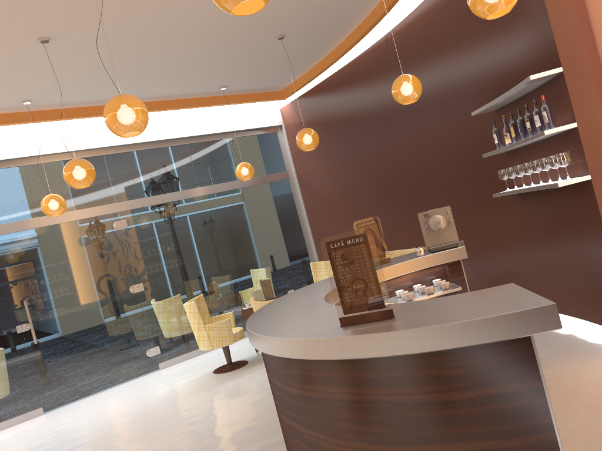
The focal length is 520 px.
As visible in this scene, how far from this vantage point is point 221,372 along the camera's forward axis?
22.3 ft

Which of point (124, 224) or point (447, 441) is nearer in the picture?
point (447, 441)

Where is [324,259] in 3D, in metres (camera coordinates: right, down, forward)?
(0.11, 0.16, 2.39)

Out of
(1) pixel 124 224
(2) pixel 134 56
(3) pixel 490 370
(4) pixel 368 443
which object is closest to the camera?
(3) pixel 490 370

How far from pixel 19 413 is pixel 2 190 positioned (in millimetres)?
3006

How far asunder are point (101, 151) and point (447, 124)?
16.6 ft

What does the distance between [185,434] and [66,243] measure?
12.9 ft

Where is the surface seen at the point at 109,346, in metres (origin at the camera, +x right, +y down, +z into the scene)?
(-2.80, 1.77, 7.62)

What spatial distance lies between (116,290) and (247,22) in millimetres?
4325

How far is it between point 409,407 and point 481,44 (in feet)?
14.3

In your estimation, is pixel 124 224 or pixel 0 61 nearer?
pixel 0 61

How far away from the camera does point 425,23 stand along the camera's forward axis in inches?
245

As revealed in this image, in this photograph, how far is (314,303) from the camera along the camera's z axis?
3.27m

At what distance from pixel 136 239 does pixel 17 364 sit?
91.5 inches

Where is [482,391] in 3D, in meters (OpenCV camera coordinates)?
(0.69, 0.63, 1.98)

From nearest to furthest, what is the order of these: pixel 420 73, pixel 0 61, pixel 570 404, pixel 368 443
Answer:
pixel 368 443, pixel 570 404, pixel 0 61, pixel 420 73

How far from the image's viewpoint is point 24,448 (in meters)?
5.67

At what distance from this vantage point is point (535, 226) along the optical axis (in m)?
5.19

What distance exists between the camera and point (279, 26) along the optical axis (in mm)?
6327

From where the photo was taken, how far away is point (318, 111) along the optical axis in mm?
8794

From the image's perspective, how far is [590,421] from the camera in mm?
3157

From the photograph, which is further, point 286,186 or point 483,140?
point 286,186

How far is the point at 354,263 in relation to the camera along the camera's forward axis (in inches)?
91.8
